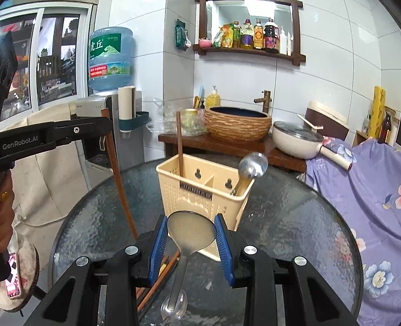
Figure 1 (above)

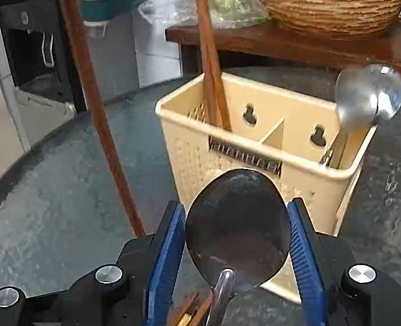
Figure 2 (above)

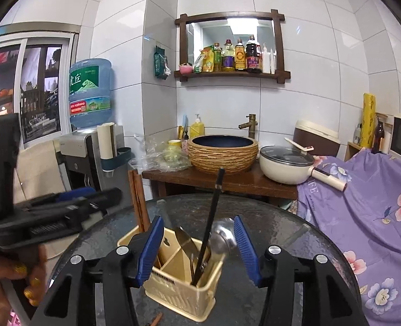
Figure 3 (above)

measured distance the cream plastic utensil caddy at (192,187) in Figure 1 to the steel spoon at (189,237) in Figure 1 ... 0.116 m
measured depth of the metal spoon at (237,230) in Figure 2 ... 0.112 m
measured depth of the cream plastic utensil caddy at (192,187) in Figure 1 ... 0.230 m
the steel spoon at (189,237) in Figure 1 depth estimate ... 0.116 m
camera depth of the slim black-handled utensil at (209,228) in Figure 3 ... 0.190 m
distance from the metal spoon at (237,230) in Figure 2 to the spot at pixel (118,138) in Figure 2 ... 0.405 m
